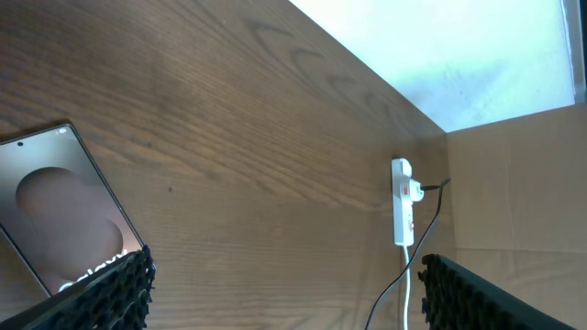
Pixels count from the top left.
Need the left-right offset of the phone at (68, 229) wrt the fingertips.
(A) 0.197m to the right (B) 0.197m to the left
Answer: (B)
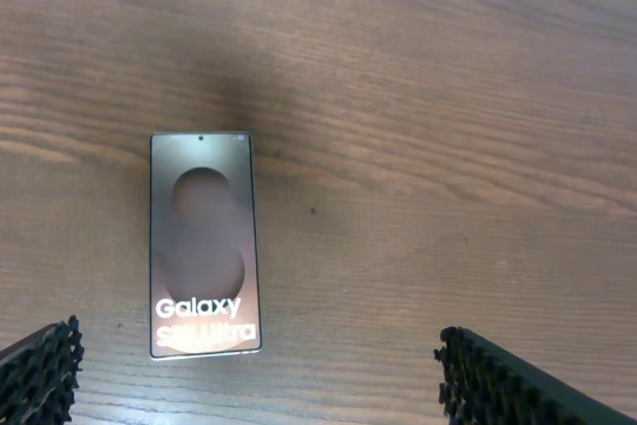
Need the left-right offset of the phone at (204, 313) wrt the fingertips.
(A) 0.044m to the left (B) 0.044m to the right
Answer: (A)
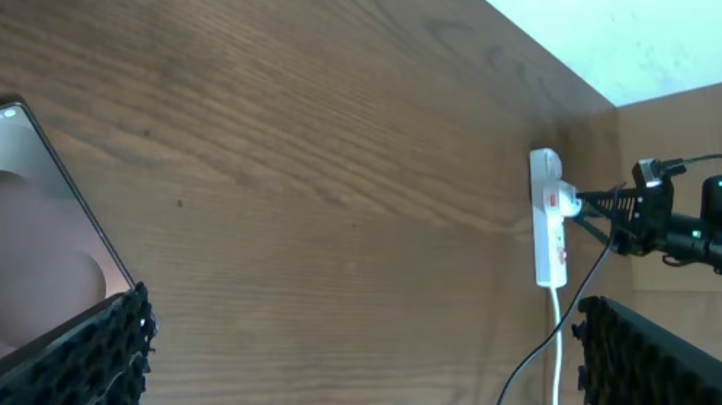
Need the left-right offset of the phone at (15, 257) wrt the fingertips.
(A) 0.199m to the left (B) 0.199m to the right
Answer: (A)
